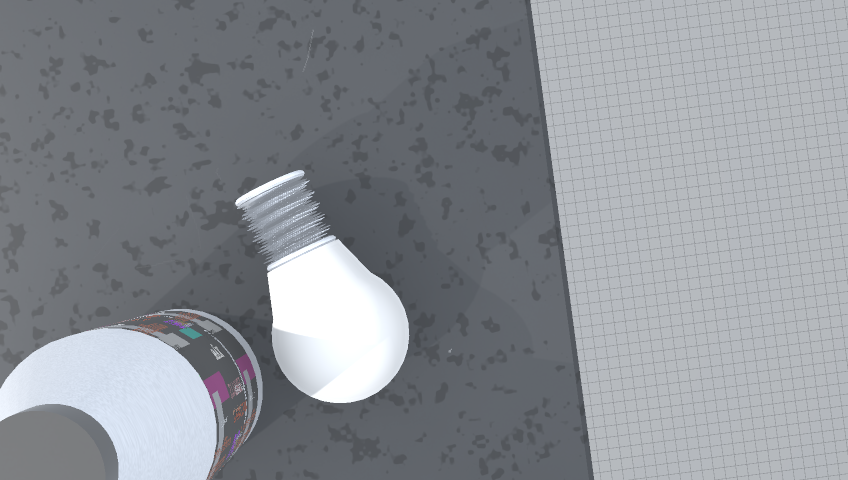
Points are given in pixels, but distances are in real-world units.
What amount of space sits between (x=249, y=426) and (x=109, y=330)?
10.1 centimetres

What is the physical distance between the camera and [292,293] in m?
0.448

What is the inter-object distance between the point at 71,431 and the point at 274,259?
161mm

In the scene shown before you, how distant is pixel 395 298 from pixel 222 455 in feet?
0.285

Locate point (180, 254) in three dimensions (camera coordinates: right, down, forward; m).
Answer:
(-0.084, 0.005, 0.485)

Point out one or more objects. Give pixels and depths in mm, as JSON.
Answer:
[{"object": "bulb", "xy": [323, 300], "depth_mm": 444}]

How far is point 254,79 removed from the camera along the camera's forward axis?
48.5 cm

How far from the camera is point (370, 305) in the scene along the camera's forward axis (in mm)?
445

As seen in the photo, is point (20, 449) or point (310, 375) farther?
point (310, 375)

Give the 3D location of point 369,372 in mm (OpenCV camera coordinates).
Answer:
(-17, 42, 446)

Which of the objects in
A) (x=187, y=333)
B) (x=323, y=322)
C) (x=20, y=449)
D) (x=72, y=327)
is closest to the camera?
(x=20, y=449)

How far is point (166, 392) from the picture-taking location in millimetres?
350

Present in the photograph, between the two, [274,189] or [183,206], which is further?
[183,206]

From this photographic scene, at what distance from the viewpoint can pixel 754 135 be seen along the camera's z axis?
49.90 inches

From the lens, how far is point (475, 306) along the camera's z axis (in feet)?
1.591

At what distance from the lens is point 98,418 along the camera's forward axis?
325mm

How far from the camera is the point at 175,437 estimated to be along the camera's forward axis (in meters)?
0.346

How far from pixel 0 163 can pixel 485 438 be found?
193mm
